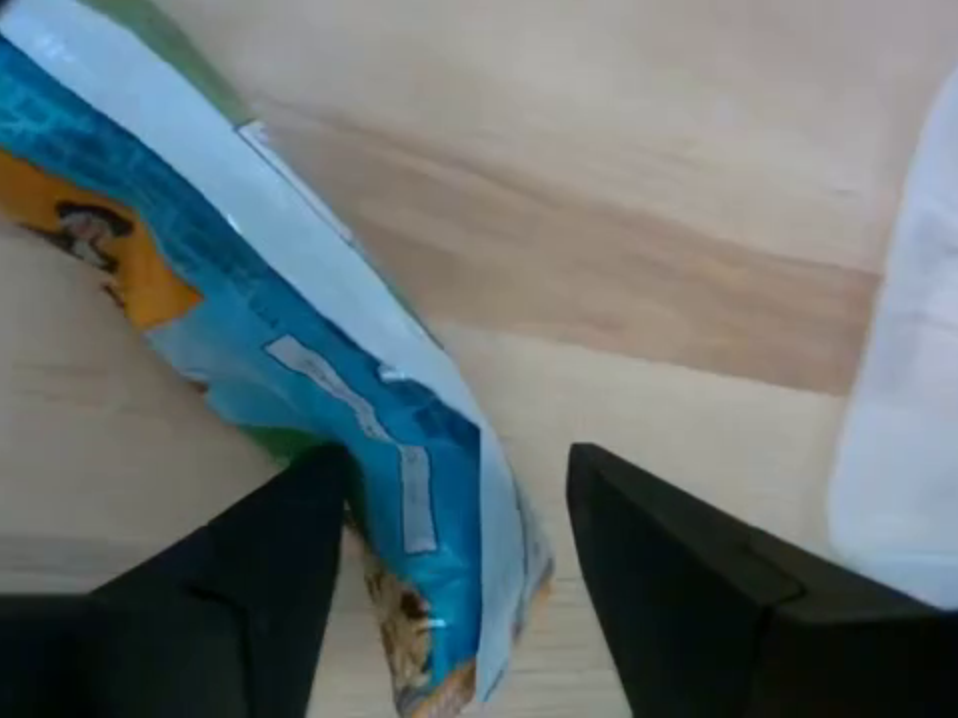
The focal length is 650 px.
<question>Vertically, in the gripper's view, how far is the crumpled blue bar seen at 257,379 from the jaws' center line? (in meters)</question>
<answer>0.021 meters up</answer>
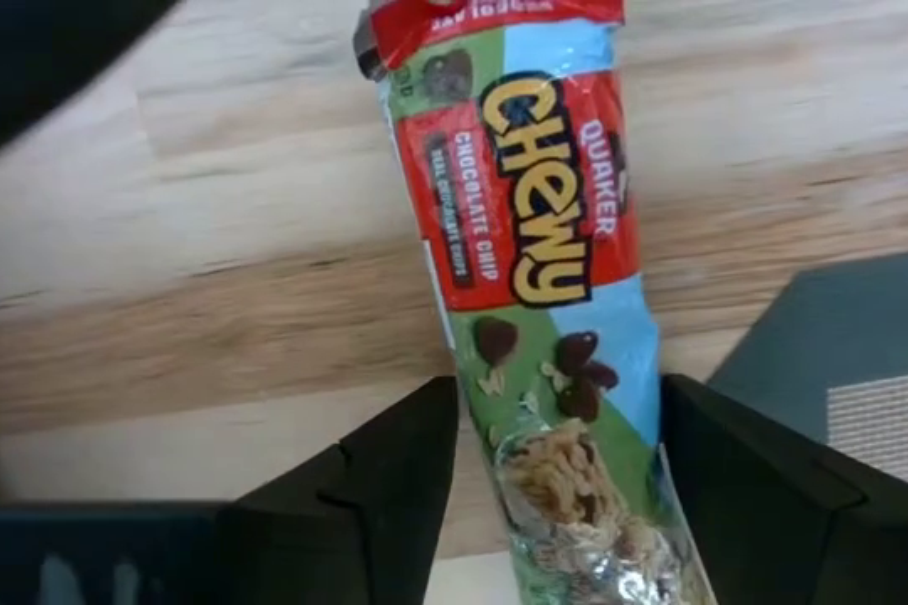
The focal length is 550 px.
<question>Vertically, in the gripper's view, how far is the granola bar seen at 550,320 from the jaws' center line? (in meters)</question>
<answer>0.024 meters up</answer>
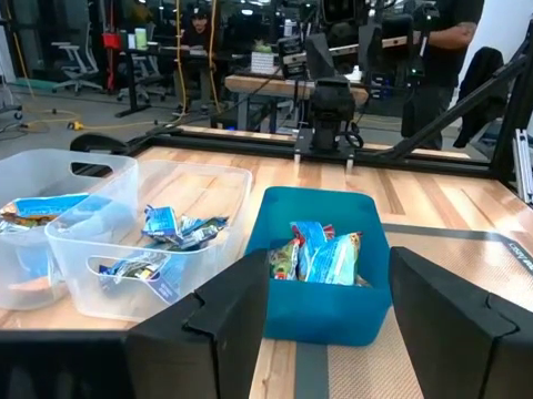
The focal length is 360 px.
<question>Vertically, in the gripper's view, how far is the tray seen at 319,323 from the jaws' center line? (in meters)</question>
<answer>0.131 meters down</answer>
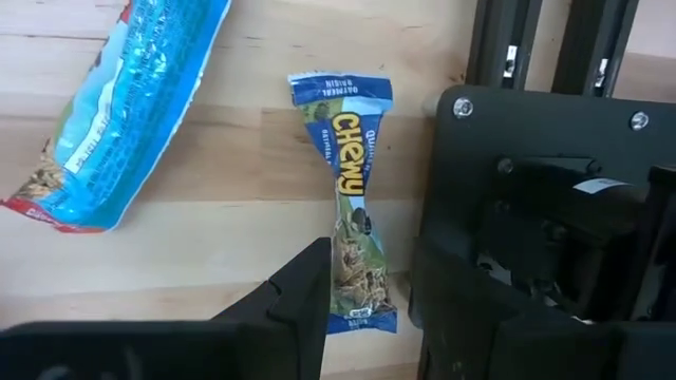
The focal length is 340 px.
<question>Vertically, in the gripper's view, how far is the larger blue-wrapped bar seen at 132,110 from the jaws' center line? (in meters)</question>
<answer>0.040 meters up</answer>
